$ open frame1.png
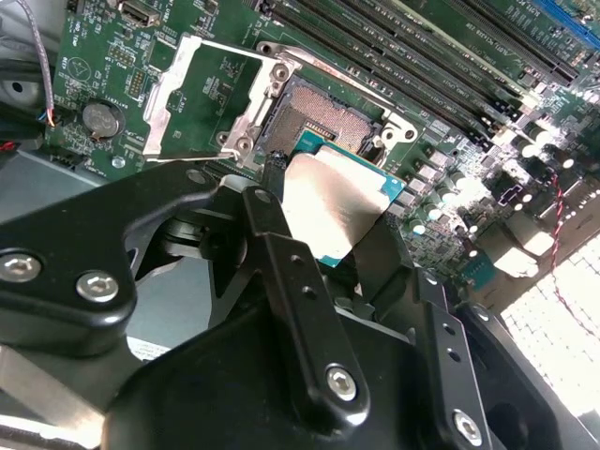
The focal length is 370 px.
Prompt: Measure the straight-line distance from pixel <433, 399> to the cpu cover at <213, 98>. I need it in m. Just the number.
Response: 0.19

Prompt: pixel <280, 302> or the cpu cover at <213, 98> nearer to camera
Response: pixel <280, 302>

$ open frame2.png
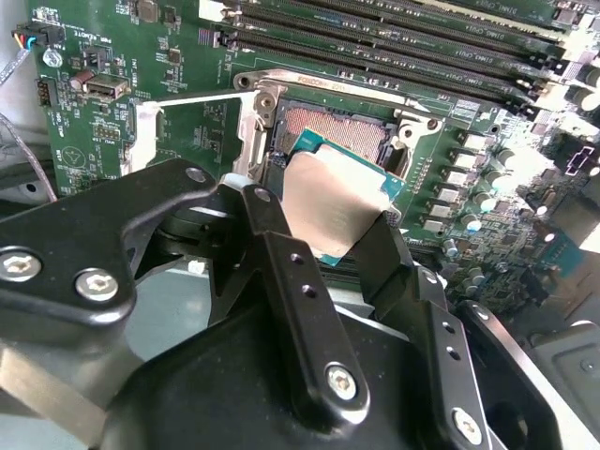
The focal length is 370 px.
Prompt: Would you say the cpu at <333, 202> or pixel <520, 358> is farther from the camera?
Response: cpu at <333, 202>

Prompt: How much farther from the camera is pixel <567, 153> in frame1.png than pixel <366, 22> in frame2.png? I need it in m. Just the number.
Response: 0.06

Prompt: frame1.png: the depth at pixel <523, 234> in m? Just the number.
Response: 0.23

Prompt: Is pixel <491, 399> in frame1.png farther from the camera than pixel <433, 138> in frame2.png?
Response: no

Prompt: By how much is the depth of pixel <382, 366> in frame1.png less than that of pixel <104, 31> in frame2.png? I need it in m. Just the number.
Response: 0.08

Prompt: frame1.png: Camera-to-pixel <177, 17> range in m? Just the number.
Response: 0.19

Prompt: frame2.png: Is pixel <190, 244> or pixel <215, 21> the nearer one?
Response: pixel <190, 244>

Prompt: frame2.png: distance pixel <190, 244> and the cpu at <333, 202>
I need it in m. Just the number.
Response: 0.06

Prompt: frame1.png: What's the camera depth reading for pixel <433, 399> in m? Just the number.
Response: 0.07

